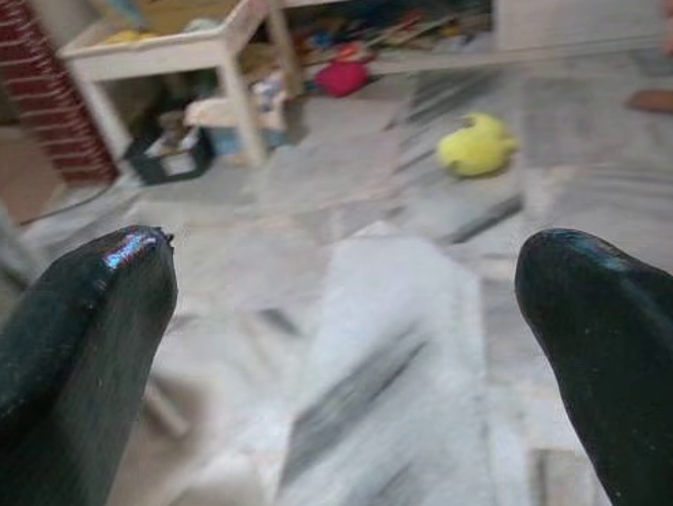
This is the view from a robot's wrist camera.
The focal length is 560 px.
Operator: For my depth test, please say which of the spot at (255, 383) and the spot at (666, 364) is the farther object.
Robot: The spot at (255, 383) is the more distant one.
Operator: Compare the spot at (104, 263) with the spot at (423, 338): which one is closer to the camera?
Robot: It looks like the spot at (104, 263) is nearer.
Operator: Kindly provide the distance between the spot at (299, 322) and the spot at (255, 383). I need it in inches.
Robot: 5.8 in
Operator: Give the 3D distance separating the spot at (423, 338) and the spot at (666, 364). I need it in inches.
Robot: Close to 37.9 in.
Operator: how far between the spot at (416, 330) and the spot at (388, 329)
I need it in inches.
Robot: About 2.0 in.
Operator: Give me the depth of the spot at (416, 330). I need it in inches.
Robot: 40.4 in.
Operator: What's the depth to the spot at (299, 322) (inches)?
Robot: Its depth is about 43.0 in.
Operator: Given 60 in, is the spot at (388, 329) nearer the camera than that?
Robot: Yes
